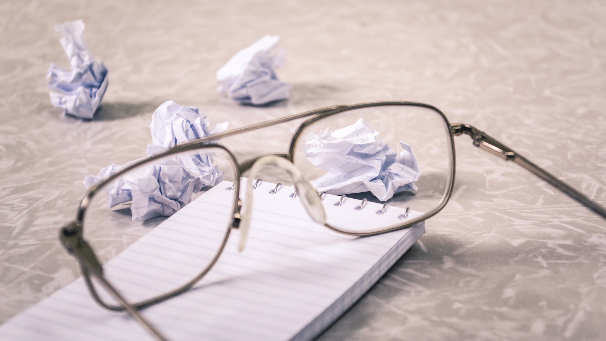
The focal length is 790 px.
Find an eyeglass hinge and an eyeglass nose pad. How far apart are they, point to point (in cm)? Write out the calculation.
Eyeglass hinge: pixel (483, 141), depth ~ 27.0 cm
Eyeglass nose pad: pixel (299, 185), depth ~ 24.8 cm
Gap in the image plane ~ 6.5 cm
Depth gap = 27.0 - 24.8 = 2.2 cm
Straight-line distance = sqrt(gap in the image plane**2 + depth gap**2) = sqrt(6.5**2 + 2.2**2) = 6.9 cm
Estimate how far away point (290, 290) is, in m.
0.23
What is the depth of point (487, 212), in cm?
28.9
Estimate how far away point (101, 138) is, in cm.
36.4
